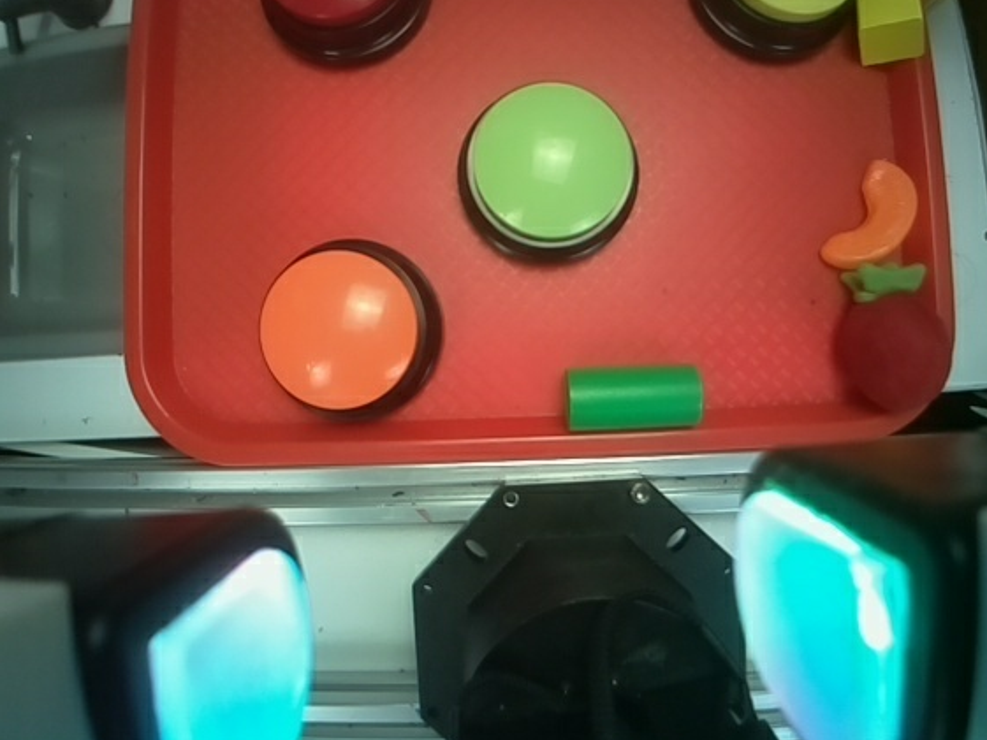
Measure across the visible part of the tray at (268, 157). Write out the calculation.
True span: about 40.6 cm
Edge pixels: (127, 184), (943, 184)
Span in pixels = 943 - 127 = 816 px
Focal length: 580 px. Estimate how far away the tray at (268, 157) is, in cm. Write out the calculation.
Distance = focal length * true span / span in pixels = 580 * 40.6 / 816 = 28.9 cm
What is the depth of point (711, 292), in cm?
28.6
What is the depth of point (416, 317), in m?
0.26
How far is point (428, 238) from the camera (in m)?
0.28
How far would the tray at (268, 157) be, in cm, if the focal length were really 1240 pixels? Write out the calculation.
Distance = focal length * true span / span in pixels = 1240 * 40.6 / 816 = 61.7 cm
